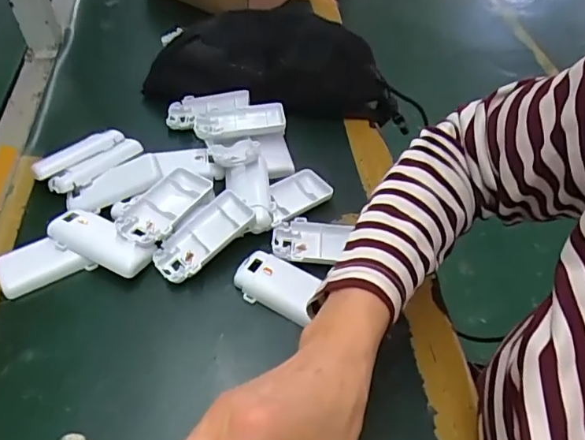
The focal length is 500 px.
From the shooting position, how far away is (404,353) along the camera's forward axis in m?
0.39

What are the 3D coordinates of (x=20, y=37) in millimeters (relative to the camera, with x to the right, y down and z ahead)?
(-365, -244, 666)

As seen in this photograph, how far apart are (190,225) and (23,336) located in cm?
16.2

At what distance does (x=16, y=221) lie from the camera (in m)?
0.47

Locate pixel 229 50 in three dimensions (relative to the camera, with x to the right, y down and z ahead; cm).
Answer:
(-7.3, -19.4, 57.4)

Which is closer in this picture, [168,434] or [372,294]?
[372,294]

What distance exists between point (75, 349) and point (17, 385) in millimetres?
46

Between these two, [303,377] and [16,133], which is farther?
[16,133]

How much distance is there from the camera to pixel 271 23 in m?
0.60

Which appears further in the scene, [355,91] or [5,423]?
[355,91]

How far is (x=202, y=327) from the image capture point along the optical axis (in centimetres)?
40.5

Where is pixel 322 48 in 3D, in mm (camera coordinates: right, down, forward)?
(35, -198, 581)

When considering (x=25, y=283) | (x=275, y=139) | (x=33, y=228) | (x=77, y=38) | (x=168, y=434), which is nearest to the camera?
(x=168, y=434)

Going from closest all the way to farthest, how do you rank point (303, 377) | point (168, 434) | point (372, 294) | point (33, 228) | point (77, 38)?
point (303, 377) → point (372, 294) → point (168, 434) → point (33, 228) → point (77, 38)

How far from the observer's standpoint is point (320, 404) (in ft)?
0.76

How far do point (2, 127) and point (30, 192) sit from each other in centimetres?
12.3

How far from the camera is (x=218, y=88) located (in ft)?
1.95

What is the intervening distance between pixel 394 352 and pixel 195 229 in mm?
204

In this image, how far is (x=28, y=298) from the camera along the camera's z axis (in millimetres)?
411

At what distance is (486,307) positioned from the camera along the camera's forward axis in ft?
4.26

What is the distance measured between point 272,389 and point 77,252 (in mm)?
268

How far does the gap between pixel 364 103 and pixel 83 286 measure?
15.30 inches

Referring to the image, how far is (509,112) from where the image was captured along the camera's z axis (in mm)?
328
